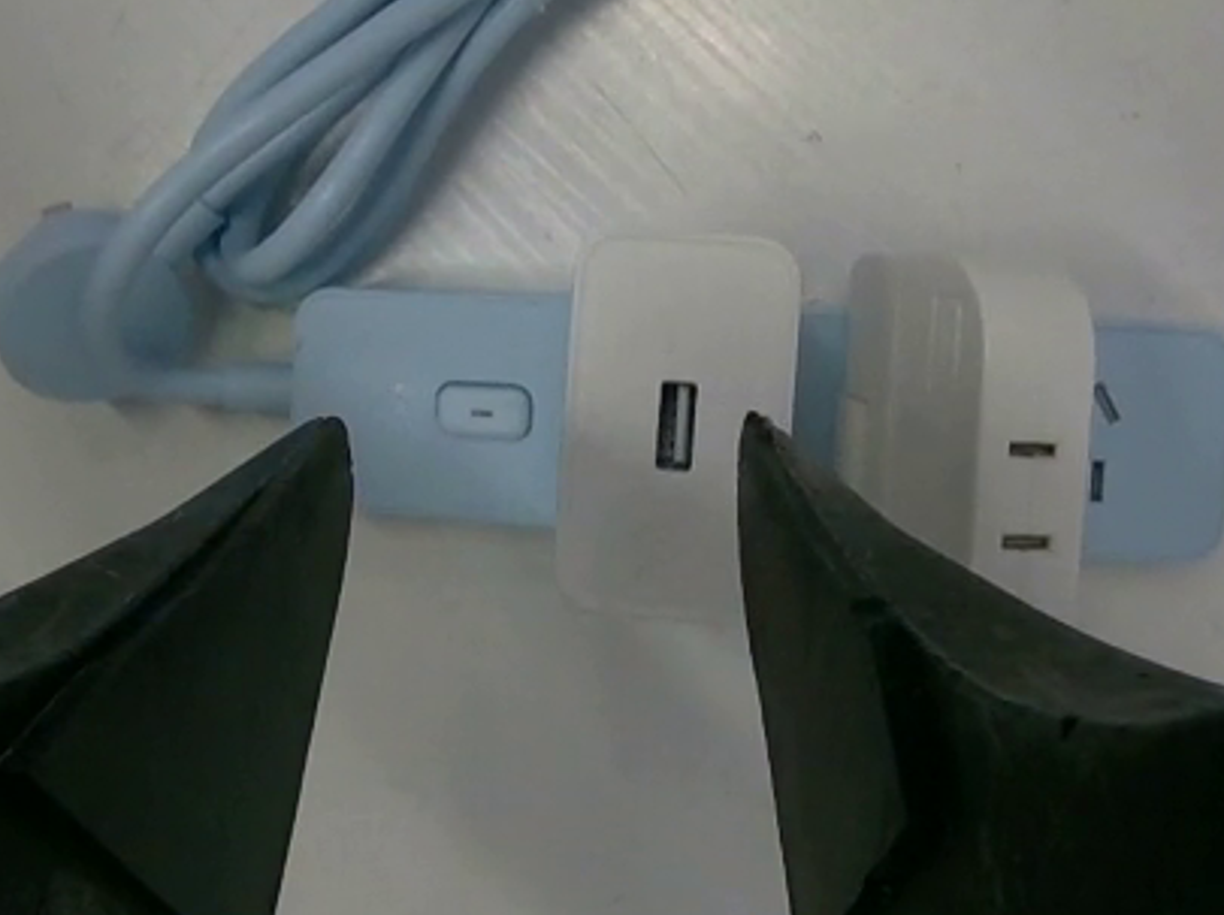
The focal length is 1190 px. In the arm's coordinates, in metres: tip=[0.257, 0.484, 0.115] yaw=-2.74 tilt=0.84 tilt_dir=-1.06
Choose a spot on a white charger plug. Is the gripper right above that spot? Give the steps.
White charger plug: pixel (968, 360)
Spot straight below the gripper: (555, 432)
Offset right in the image: about 0.054 m
Offset up in the image: about 0.011 m
Image right, in the arm's axes = (cos(yaw), sin(yaw)) = (cos(-2.74), sin(-2.74)) = (-0.920, -0.391)
Image up, in the arm's axes = (-sin(yaw), cos(yaw)) = (0.391, -0.920)
Move = offset right * image right + offset up * image up = 0.054 * (-0.920, -0.391) + 0.011 * (0.391, -0.920) = (-0.045, -0.031) m
Goal = tip + move = (0.257, 0.484) + (-0.045, -0.031) = (0.212, 0.453) m
Distance to move = sqrt((-0.045)^2 + (-0.031)^2) = 0.055 m
Lined up (within 0.02 m)? 0.055 >= 0.02, so no
